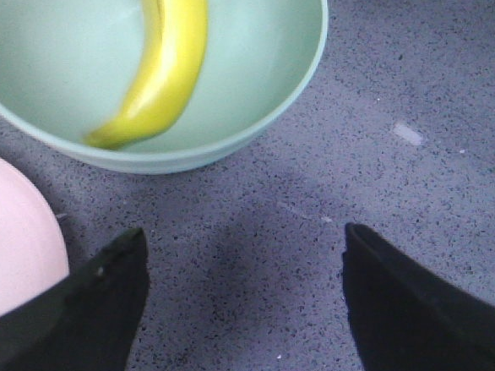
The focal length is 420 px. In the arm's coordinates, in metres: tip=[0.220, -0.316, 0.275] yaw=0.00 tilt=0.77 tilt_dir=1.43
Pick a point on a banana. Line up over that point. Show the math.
Banana: at (165, 65)
Going straight down, the gripper lands at: (202, 308)
Gap right in the picture ≈ -0.035 m
Gap up in the picture ≈ 0.132 m
Picture right, in the arm's axes = (cos(yaw), sin(yaw)) = (cos(0.00), sin(0.00)) = (1.000, 0.000)
Picture up, in the arm's axes = (-sin(yaw), cos(yaw)) = (0.000, 1.000)
Move = gap right × picture right + gap up × picture up = -0.035 × (1.000, 0.000) + 0.132 × (0.000, 1.000) = (-0.035, 0.132) m
Target = tip + move = (0.220, -0.316) + (-0.035, 0.132) = (0.185, -0.184) m
Length of the move = √((-0.035)² + 0.132²) = 0.137 m
Lined up already (within 0.02 m)? 0.137 ≥ 0.02, so no
